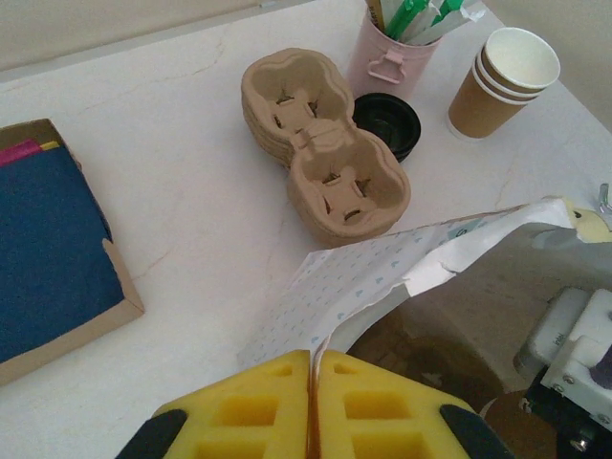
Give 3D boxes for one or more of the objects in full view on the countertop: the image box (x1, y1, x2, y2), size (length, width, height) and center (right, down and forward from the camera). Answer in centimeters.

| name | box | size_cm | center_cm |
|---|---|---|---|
| cardboard cup carrier | [242, 49, 410, 247] | [21.5, 10.9, 8.8] | [1.1, -7.5, 40.5] |

